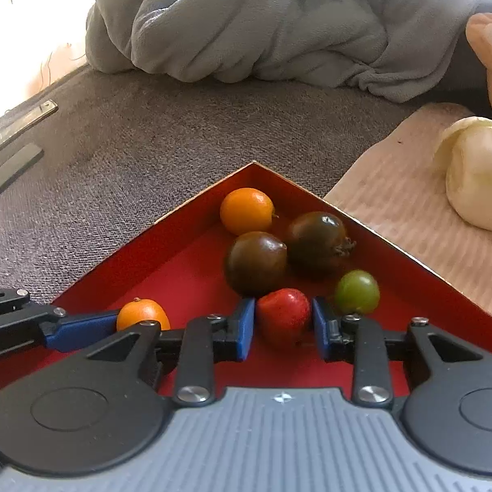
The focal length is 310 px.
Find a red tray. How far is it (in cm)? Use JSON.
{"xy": [187, 238], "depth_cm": 20.2}
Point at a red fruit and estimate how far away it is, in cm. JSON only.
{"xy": [284, 317], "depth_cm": 13.1}
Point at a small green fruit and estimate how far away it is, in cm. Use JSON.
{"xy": [357, 292], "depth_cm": 15.9}
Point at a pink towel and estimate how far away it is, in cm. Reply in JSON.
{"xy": [488, 287], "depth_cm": 17.7}
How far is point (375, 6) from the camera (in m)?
0.32
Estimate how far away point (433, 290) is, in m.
0.16
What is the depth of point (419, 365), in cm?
7.2
